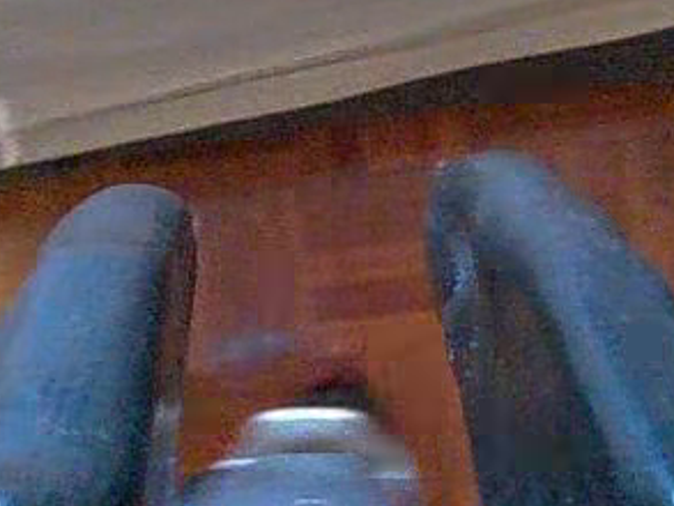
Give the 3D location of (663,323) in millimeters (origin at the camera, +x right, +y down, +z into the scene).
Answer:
(24, 5, 68)

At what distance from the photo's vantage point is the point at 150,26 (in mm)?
363

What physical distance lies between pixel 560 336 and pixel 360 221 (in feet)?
2.06

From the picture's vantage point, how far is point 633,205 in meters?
0.70

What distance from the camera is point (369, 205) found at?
2.278 feet

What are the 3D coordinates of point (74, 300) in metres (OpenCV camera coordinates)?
(-0.020, 0.004, 0.068)

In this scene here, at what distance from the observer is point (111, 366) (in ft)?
0.21

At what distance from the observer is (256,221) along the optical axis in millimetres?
695

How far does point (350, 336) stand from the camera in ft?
2.26

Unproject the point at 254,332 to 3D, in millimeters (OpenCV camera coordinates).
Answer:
(-65, 61, 688)

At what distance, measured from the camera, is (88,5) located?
0.34m

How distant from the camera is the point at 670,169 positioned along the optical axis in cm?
70.6

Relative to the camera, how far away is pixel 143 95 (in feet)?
1.43

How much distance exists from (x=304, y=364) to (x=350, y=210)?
4.77 inches
